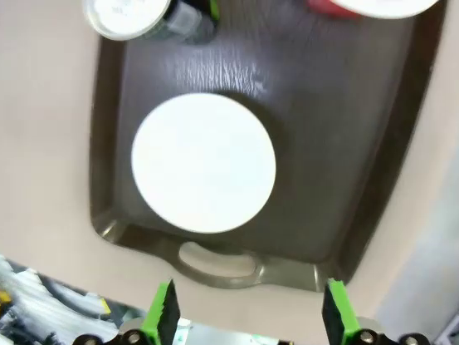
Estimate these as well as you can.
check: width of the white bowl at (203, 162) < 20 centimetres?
yep
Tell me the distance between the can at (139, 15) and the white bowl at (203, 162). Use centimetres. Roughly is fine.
12 centimetres
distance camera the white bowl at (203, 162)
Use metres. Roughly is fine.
It's about 0.22 metres away.
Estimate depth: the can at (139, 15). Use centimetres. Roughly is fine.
Its depth is about 12 centimetres.
